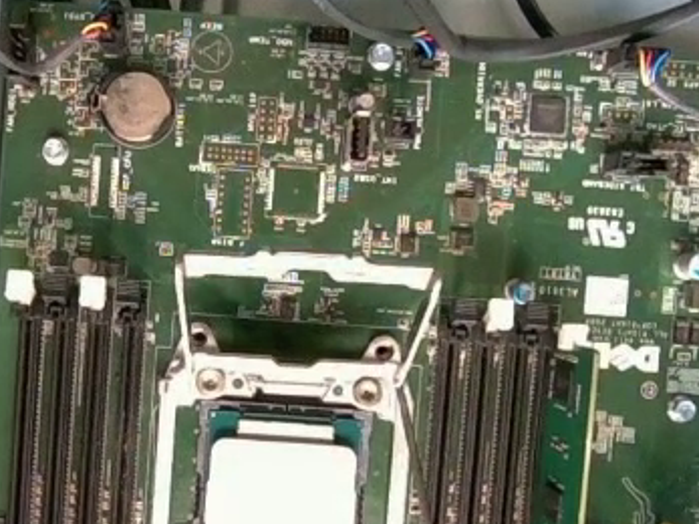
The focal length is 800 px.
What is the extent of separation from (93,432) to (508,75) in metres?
0.163

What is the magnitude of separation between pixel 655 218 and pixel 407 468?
4.20 inches

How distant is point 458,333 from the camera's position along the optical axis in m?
0.231

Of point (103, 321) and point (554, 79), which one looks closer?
point (103, 321)

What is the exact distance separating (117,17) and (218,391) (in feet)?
0.361

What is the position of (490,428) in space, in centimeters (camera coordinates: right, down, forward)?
(4.2, 5.0, 24.4)

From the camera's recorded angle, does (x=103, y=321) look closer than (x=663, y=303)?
Yes

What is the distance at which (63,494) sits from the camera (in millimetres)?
229

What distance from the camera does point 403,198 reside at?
24.2 centimetres

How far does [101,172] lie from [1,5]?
5.6cm

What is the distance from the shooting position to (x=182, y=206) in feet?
0.770

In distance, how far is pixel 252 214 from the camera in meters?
0.237

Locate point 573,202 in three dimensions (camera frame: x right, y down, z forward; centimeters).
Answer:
(6.7, -1.8, 24.8)

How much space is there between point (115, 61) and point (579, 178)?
0.143 meters

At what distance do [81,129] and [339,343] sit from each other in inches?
3.94

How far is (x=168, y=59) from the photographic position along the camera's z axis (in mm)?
234

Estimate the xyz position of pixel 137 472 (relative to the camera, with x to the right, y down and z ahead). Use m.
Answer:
(-0.063, 0.063, 0.232)

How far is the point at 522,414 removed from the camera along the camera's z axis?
0.244m

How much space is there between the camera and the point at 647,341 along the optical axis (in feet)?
0.824

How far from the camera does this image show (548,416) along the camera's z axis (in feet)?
0.779
